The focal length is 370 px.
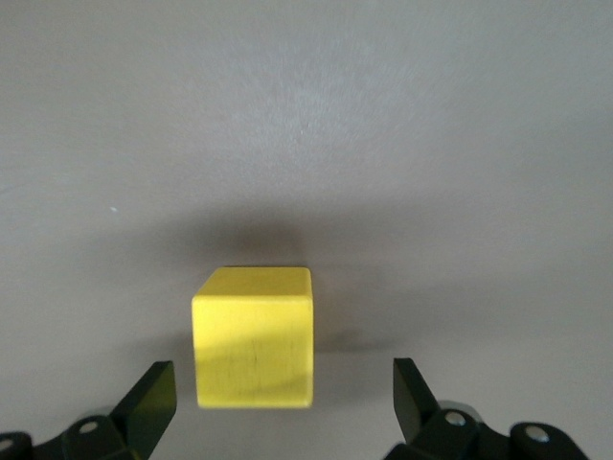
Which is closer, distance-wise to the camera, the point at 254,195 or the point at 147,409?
the point at 147,409

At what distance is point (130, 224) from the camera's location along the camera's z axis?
0.622 ft

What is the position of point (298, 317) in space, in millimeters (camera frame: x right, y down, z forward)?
(-4, 35, 150)

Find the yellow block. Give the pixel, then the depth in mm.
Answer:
(254, 338), 151 mm

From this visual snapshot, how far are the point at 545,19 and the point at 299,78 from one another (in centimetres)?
12.2

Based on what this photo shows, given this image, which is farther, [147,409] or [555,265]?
[555,265]

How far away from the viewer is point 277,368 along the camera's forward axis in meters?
0.152

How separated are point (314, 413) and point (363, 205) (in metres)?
0.120

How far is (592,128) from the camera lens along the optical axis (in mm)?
186

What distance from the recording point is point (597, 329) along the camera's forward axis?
0.203m

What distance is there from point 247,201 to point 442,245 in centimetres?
10.4

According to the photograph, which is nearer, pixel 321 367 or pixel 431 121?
pixel 431 121

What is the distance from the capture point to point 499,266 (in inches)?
7.73

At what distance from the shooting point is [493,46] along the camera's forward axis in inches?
7.03

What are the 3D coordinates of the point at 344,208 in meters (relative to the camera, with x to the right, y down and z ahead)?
(0.018, -0.012, 0.190)

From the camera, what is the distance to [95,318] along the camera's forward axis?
19.7 cm

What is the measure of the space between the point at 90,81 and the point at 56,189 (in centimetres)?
5.6

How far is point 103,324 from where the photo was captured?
0.198 meters
